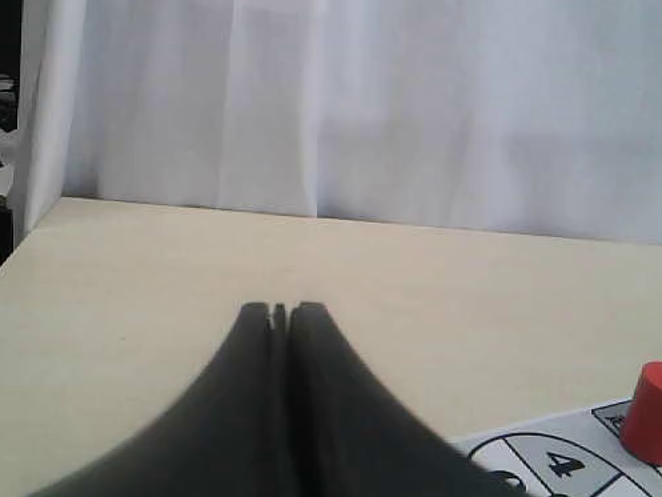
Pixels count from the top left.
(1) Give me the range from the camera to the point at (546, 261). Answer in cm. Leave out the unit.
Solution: 66.7
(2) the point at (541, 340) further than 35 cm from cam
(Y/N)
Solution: Y
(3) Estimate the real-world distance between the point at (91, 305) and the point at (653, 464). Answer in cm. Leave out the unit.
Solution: 40.8
